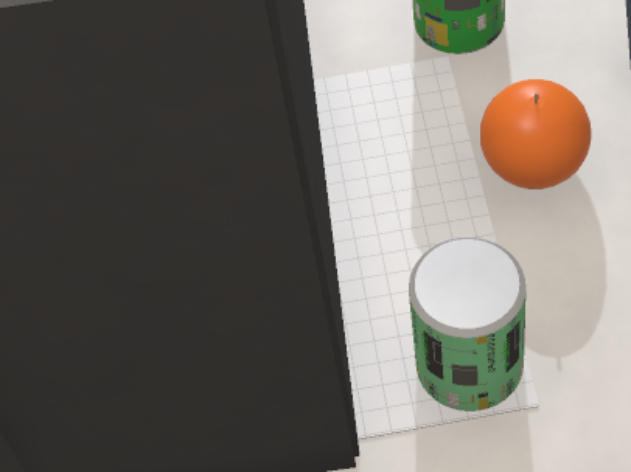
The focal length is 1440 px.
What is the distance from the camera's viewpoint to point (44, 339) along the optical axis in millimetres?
792

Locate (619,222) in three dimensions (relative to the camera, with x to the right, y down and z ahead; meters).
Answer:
(0.223, -0.010, 1.052)

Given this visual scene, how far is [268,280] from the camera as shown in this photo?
0.764 metres

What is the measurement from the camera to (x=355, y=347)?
3.337ft

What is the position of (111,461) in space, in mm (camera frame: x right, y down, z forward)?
(-130, 143, 925)

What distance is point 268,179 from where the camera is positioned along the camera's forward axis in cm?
69.0

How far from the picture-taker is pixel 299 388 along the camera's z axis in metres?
0.868

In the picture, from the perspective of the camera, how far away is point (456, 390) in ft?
3.128

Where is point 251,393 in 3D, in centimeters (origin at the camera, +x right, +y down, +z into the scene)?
(-3.8, 9.4, 86.7)

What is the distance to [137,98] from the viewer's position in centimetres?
63.1

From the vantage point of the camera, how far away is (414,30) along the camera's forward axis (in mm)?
1175

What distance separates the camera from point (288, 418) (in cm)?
89.9

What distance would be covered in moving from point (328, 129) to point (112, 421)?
341 mm
